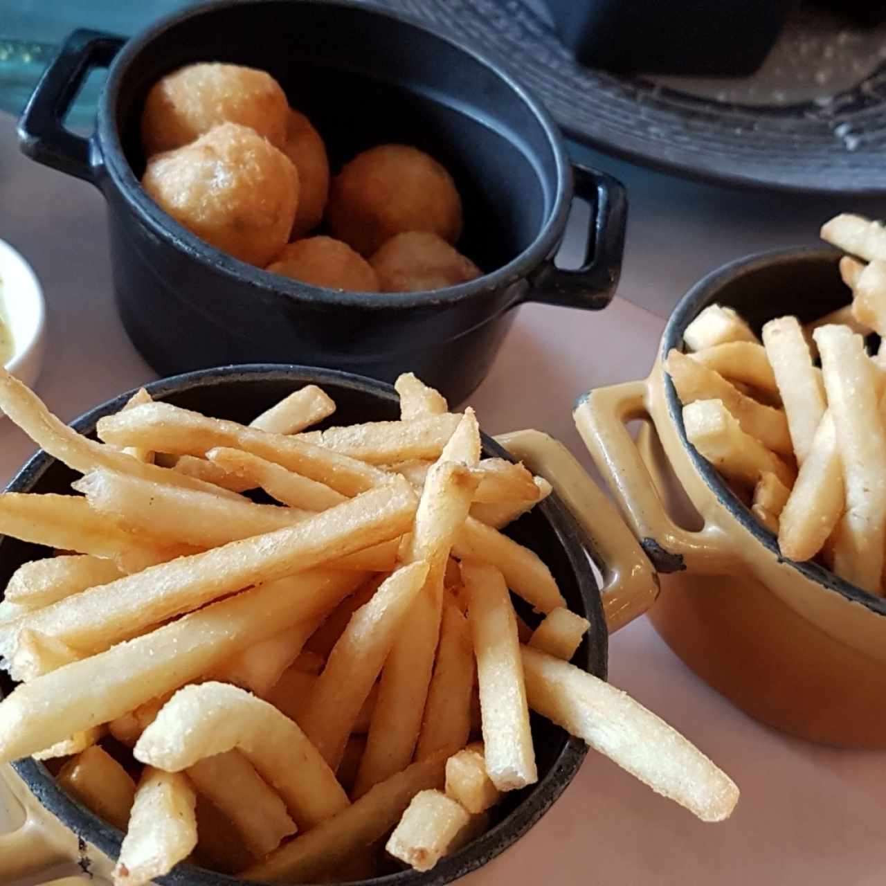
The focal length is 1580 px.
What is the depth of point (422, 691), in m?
0.24
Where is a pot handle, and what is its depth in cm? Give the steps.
Location: (594, 522)
Edges: (531, 430), (646, 610)
Size in the image = sqrt((646 - 531)**2 + (610 - 430)**2) = 214 px
Actual size ~ 3.8 cm
Depth = focal length * actual size / size in the image = 1580 * 3.8 / 214 = 28.1 cm
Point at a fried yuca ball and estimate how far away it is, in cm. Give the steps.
Location: (228, 190)
Edges: (156, 155), (291, 222)
Size in the image = sqrt((291 - 156)**2 + (222 - 155)**2) = 151 px
Actual size ~ 3.0 cm
Depth = focal length * actual size / size in the image = 1580 * 3.0 / 151 = 31.4 cm
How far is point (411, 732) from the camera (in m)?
0.24
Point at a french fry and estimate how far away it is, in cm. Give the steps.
Location: (423, 609)
Edges: (360, 794), (468, 410)
Size in the image = sqrt((468 - 360)**2 + (794 - 410)**2) = 399 px
Actual size ~ 6.1 cm
Depth = focal length * actual size / size in the image = 1580 * 6.1 / 399 = 24.2 cm
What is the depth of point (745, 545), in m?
0.28
